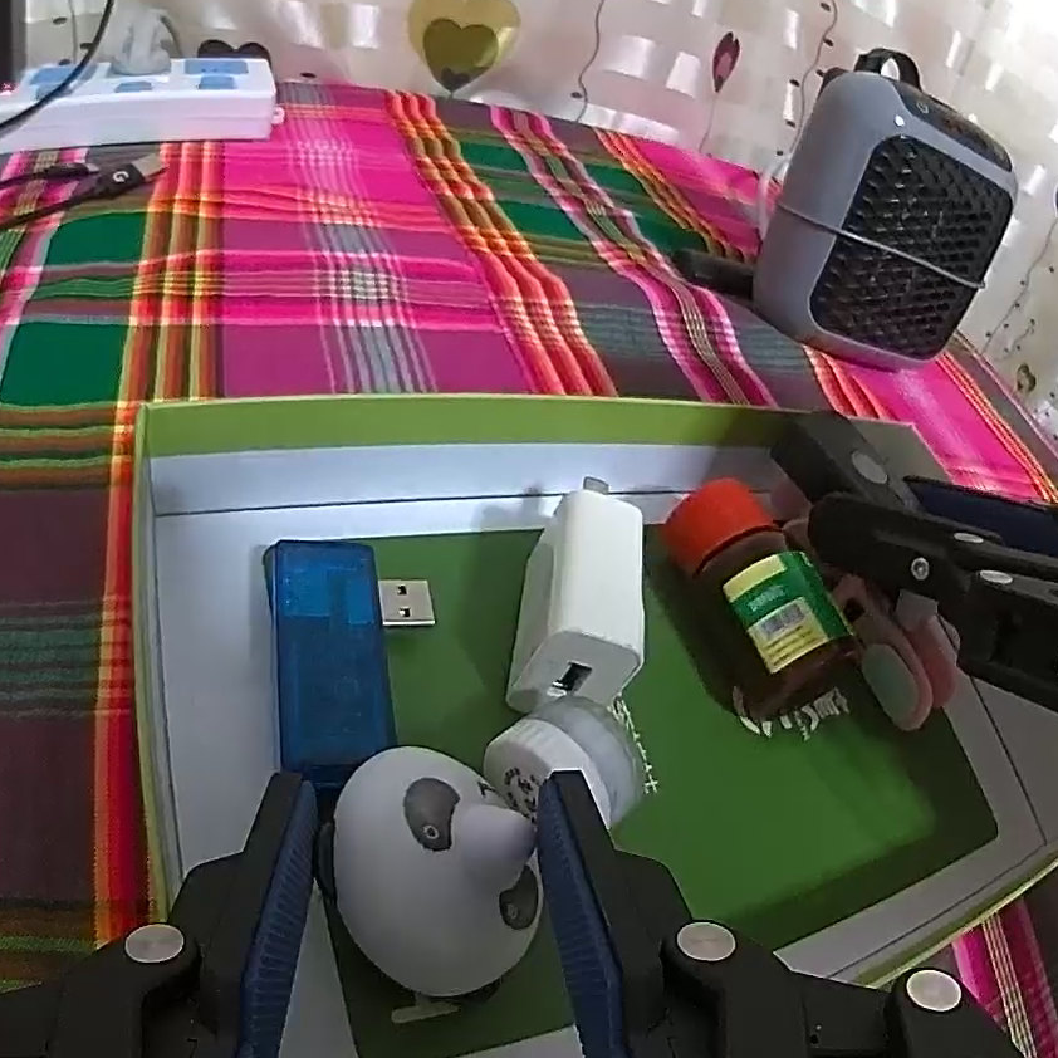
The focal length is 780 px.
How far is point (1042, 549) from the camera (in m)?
0.157
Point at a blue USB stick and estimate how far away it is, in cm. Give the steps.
Pixel: (328, 647)
Edges: (274, 669), (387, 660)
Size in the image = sqrt((387 - 274)**2 + (669 - 660)**2) = 113 px
Physical size ~ 2.2 cm
Depth = focal length * physical size / size in the image = 780 * 2.2 / 113 = 15.2 cm
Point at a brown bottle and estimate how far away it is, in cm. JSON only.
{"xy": [768, 597], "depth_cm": 16.9}
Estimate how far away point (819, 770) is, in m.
0.172
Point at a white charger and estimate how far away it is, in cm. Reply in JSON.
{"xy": [579, 610], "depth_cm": 14.3}
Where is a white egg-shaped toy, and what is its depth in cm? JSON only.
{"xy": [435, 873], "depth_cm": 11.1}
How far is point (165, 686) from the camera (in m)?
0.152
